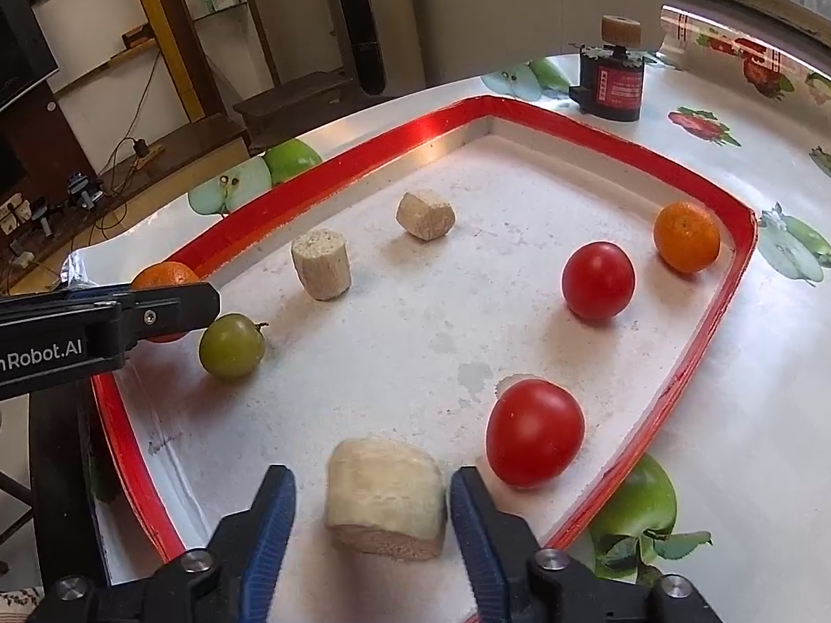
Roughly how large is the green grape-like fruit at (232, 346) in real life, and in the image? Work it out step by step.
True size ≈ 2.7 cm
Endpoints: (219, 377), (246, 316)
Size in pixels = √((246 - 219)² + (377 - 316)²) = 67 px
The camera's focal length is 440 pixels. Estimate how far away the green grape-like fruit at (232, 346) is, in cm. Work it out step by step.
Distance from the camera = focal length × true size / size in pixels = 440 × 2.7 / 67 = 17.7 cm
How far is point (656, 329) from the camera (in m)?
0.16
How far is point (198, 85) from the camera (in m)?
1.54
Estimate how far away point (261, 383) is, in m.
0.18
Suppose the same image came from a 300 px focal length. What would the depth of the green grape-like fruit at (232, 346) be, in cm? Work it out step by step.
Distance from the camera = focal length × true size / size in pixels = 300 × 2.7 / 67 = 12.1 cm
